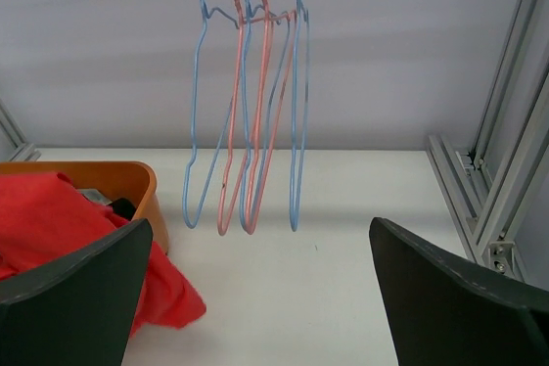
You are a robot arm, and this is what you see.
What advance is still needed to bring the fingertips level with the red garment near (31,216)? Measure in centimetres. Answer in JSON.

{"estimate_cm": 7.9}

What's the left-right separation from the fingertips to the red garment? Measure in centimetres. Answer in JSON. Positive means right.

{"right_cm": -17.1}

